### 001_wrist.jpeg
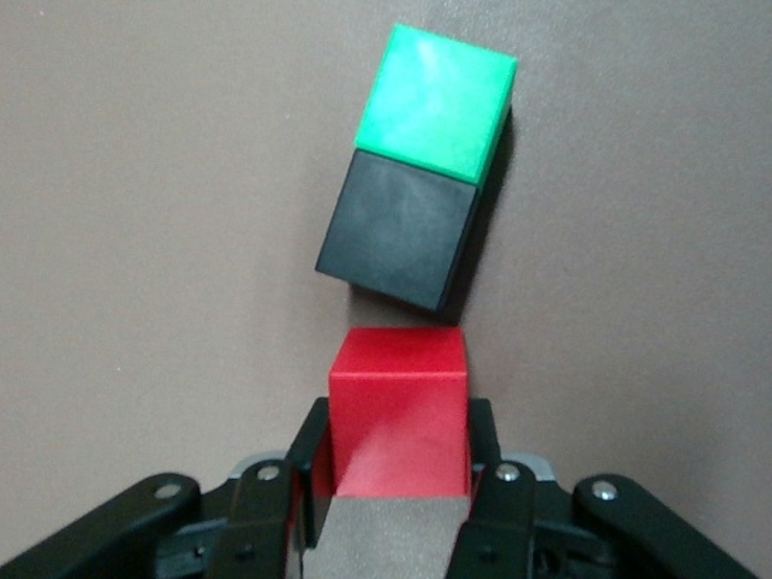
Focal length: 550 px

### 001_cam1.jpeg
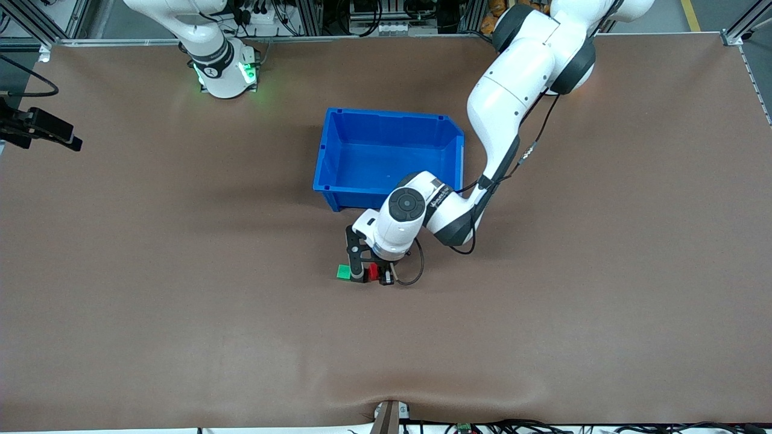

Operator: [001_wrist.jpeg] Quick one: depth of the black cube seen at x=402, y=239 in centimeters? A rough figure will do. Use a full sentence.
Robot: The distance between the camera and the black cube seen at x=402, y=239 comes out to 15 centimeters.
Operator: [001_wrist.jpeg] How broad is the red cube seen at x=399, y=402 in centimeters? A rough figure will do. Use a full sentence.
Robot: A gripper closing on the red cube seen at x=399, y=402 needs an opening of about 3 centimeters.
